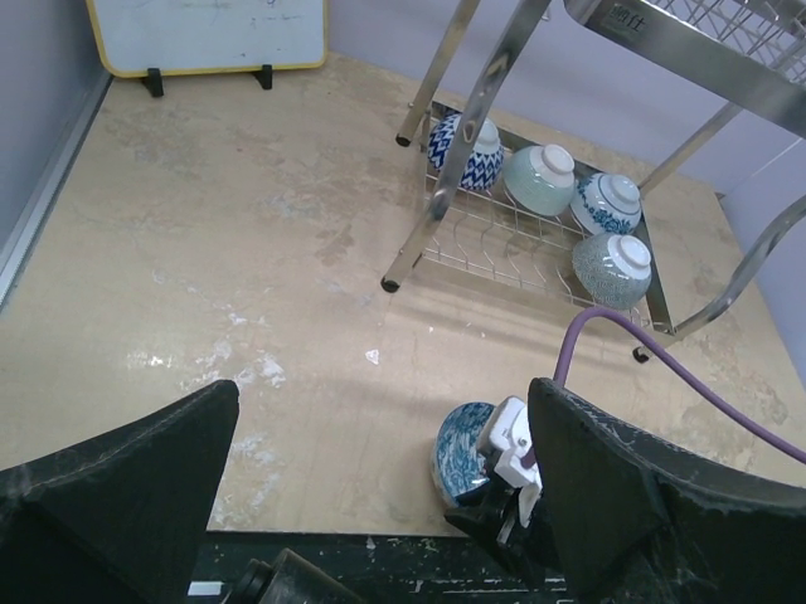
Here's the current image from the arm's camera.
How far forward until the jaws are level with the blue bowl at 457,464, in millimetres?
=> 134 millimetres
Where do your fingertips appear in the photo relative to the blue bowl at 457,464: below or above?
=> above
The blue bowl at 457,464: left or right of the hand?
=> right
